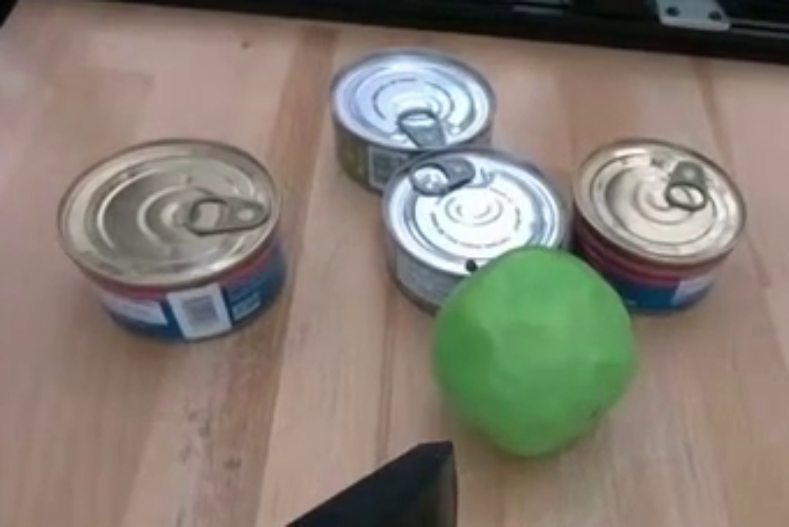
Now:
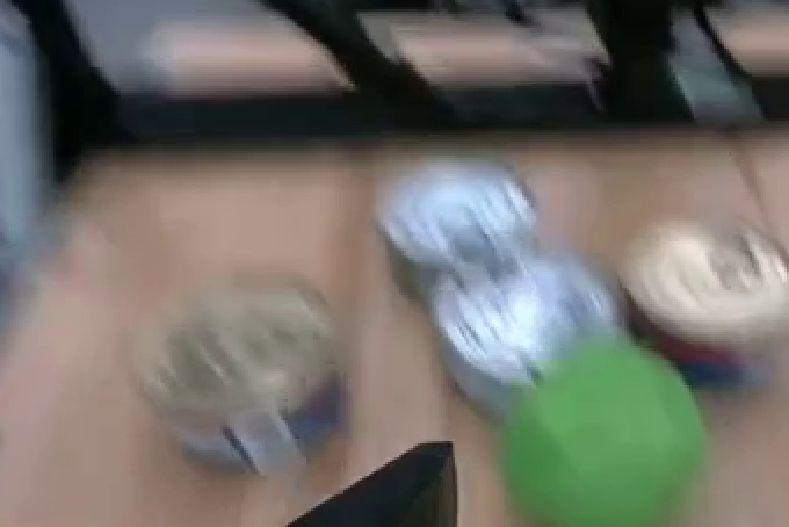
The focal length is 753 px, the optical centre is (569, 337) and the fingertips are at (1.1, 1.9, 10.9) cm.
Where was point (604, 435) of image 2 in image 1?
[540, 346]
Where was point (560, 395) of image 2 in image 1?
[498, 300]
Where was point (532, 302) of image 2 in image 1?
[479, 200]
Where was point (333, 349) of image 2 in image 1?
[275, 226]
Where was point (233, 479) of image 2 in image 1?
[158, 346]
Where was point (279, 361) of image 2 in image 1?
[218, 232]
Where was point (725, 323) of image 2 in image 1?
[667, 248]
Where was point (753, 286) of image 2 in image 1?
[699, 213]
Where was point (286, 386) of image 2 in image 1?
[224, 260]
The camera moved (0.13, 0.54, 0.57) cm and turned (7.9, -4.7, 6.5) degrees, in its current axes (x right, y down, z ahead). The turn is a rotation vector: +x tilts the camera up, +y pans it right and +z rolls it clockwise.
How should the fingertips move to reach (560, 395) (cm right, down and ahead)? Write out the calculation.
In image 1: (498, 300)
Lens distortion: small
With the camera's turn undone = (498, 300) rotated by (-7.9, 4.7, -6.5) degrees = (562, 409)
Disparity in y = 409 − 395 = 14 px
Pixels from centre = 409 − 337 = 72 px
Depth = (focal length × move down − pixels from centre × move ahead) / disparity = (753 × 0.54 − 72 × 0.57) / 14 = (406.62 − 41.04) / 14 = 365.58 / 14 = 26.1 cm
Right of the camera = (x − centre x) × depth / focal length = (560 − 569) × 26.1 / 753 = -0.3 cm
Down from the camera = (y − centre y) × depth / focal length = (395 − 337) × 26.1 / 753 = 2.0 cm
Offset = (right, down, depth) − fingertips = (-0.3, 2.0, 26.1) − (1.1, 1.9, 10.9) = (-1.4, 0.1, 15.2) cm
Is that point where the fingertips would close? no
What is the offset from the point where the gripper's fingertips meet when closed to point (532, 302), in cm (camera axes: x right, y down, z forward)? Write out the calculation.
In image 1: (479, 200)
Lens distortion: small, but the parallax is too slight for a reliable depth
Depth ≈ 35.5 cm
Right of the camera = (x − centre x) × depth / focal length = (532 − 569) × 35.5 / 753 = -1.7 cm
Down from the camera = (y − centre y) × depth / focal length = (302 − 337) × 35.5 / 753 = -1.7 cm
Offset = (right, down, depth) − fingertips = (-1.7, -1.7, 35.5) − (1.1, 1.9, 10.9) = (-2.8, -3.6, 24.6) cm
Is that point where the fingertips would close? no
